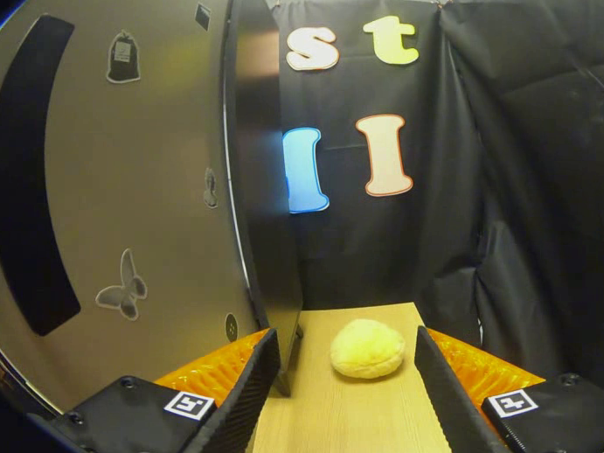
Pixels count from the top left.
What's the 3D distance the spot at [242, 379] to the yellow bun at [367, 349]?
~19.4 inches
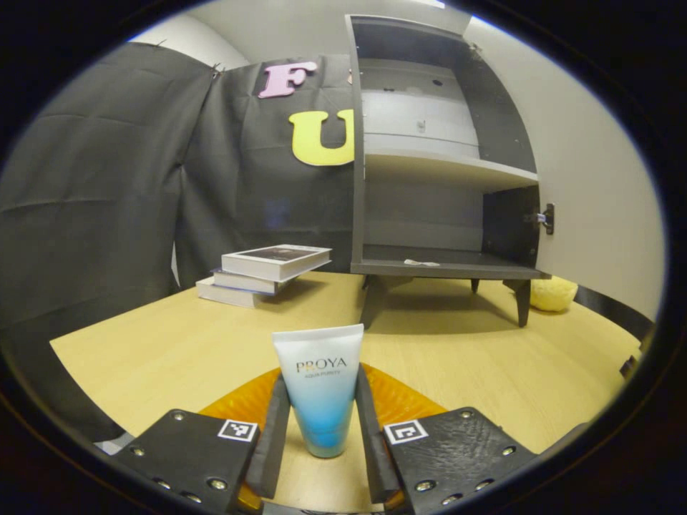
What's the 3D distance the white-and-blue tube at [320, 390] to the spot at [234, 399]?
~1.9 inches
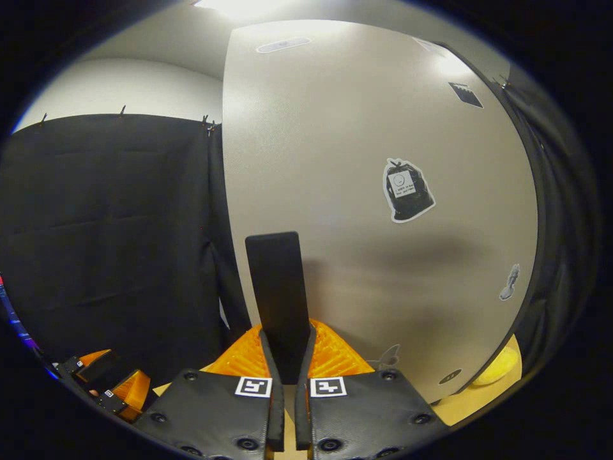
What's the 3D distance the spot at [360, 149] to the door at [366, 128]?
~0.9 inches
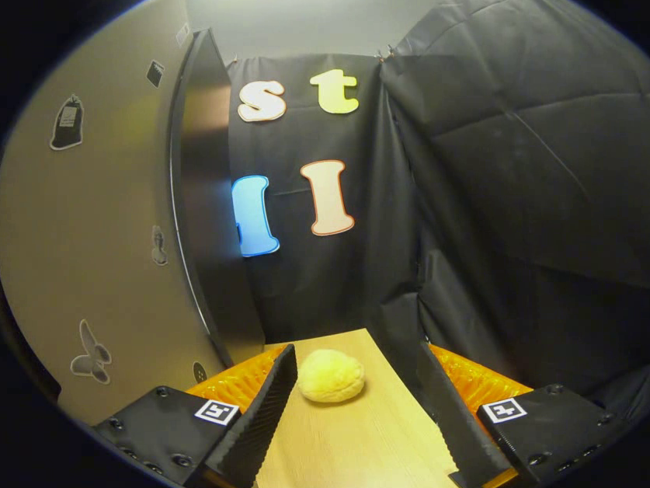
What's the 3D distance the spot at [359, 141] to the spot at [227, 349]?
~35.5 inches
